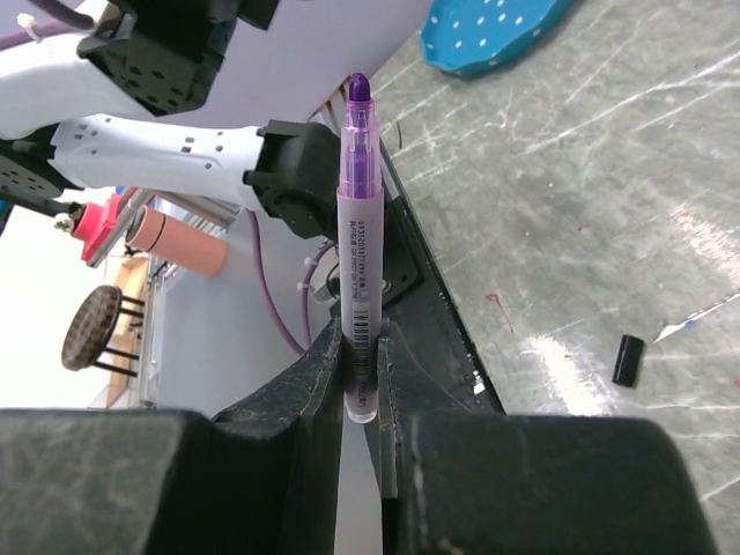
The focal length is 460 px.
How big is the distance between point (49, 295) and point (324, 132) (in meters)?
2.499

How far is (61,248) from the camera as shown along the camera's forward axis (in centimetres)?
237.8

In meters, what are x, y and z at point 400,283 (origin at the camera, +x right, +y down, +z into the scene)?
(0.021, 0.008, 0.429)

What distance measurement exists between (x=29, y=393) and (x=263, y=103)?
2237mm

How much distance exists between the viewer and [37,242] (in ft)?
7.599

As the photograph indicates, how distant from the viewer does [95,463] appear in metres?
0.032

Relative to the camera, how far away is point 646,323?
282 millimetres

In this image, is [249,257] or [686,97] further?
[249,257]

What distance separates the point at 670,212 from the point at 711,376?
0.109 m

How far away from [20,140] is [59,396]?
90.95 inches

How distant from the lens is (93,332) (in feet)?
5.064

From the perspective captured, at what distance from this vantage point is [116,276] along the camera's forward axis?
2.406 m

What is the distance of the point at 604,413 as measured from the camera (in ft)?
0.917

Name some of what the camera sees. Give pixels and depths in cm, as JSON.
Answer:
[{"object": "purple-tipped pen", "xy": [356, 232], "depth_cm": 10.7}, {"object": "black cap", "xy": [627, 360], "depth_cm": 27.7}]

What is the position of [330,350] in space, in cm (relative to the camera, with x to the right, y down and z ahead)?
(-1.2, 1.9, 11.2)

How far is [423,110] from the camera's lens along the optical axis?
522 mm

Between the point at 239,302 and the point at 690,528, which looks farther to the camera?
the point at 239,302

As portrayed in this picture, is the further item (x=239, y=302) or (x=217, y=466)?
(x=239, y=302)
